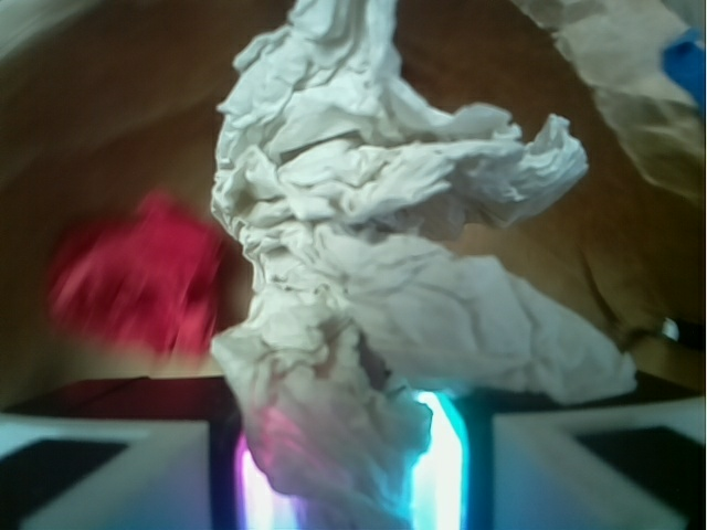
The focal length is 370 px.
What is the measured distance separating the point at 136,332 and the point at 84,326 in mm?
15

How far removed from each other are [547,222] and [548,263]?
0.02 m

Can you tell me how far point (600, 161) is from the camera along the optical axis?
0.376ft

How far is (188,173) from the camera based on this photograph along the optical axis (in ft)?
0.46

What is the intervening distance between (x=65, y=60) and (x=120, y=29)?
1.5 centimetres

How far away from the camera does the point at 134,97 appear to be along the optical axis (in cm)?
9.7

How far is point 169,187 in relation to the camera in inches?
5.46

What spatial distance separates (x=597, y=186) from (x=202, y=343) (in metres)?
0.14

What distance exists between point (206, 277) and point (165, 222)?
0.066 feet

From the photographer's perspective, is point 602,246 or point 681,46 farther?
point 602,246

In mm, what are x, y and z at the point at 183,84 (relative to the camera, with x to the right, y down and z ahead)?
(-42, -52, 98)

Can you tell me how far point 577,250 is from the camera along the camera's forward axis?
14.1 cm

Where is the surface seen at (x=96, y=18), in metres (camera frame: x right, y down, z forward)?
(-0.049, -0.051, 0.068)

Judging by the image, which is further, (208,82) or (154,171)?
(154,171)

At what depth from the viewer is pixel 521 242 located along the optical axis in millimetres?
145

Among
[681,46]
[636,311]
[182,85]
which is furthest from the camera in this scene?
[636,311]

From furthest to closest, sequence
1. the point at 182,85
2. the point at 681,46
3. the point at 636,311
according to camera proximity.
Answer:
the point at 636,311, the point at 182,85, the point at 681,46

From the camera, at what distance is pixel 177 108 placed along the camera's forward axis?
0.353 feet

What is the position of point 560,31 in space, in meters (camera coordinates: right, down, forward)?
(0.032, -0.034, 0.049)

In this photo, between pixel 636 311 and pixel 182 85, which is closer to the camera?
pixel 182 85

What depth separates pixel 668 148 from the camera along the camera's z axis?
2.16 inches

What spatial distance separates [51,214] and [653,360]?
0.21 metres

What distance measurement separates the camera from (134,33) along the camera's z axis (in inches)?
2.99
